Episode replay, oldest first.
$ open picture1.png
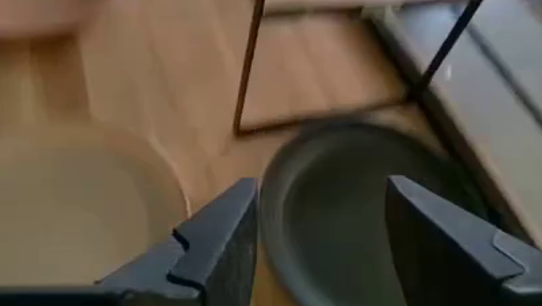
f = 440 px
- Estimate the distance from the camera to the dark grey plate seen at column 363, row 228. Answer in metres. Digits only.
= 0.373
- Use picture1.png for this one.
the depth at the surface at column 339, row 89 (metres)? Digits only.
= 0.453
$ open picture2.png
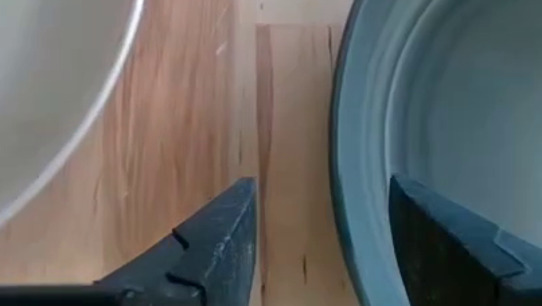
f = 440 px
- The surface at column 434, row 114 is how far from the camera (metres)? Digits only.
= 0.142
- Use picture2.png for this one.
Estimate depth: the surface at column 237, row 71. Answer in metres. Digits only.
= 0.133
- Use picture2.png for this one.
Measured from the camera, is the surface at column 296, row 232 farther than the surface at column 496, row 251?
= Yes.
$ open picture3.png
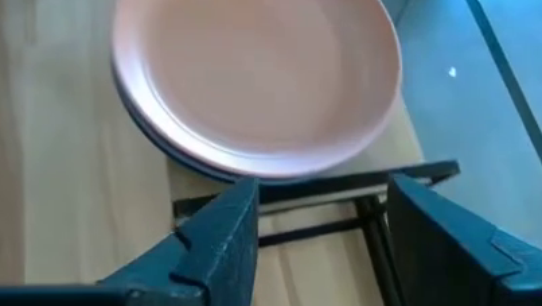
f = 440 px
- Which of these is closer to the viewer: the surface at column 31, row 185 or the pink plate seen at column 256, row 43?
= pink plate seen at column 256, row 43
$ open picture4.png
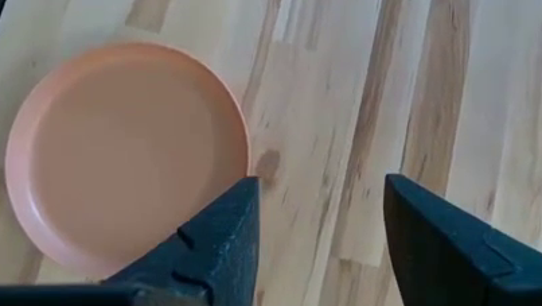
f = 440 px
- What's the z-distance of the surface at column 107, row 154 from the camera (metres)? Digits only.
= 0.360
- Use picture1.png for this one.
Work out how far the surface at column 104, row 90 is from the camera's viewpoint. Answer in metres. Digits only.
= 0.393
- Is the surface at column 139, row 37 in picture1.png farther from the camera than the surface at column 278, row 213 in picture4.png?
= Yes.
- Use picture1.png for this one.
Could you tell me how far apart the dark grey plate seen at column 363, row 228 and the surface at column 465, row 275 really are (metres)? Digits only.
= 0.310
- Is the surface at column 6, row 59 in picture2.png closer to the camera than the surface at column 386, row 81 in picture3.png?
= Yes.
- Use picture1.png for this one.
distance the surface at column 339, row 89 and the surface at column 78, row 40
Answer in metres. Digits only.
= 0.264
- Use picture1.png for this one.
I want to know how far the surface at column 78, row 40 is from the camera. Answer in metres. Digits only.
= 0.417
